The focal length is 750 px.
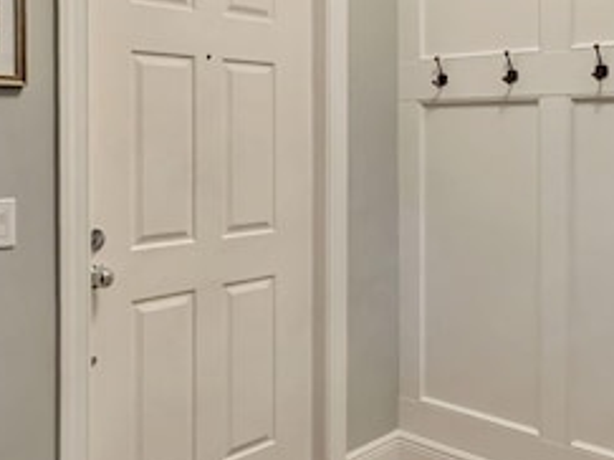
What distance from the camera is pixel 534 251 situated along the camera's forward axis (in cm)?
244

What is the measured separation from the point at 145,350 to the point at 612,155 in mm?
1477

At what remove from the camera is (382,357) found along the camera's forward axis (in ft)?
9.29

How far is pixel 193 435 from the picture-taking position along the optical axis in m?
2.36

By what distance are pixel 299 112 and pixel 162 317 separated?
78 cm

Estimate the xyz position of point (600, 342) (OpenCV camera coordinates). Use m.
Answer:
(0.90, 0.33, 2.33)

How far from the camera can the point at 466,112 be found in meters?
2.57

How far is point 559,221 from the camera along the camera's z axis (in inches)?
92.5

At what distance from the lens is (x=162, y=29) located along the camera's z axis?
2114 millimetres

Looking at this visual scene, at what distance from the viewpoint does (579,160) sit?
229 centimetres

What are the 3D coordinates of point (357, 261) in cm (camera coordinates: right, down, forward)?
(18, 10, 268)

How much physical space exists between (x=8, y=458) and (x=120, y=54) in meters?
1.02

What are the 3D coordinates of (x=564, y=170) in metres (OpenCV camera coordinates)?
(0.81, -0.19, 2.32)

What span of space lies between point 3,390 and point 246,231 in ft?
2.75

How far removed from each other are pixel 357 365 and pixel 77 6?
156cm

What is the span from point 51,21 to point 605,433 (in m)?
1.96

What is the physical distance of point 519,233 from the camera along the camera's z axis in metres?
2.48

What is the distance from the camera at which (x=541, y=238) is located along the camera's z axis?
2404 millimetres
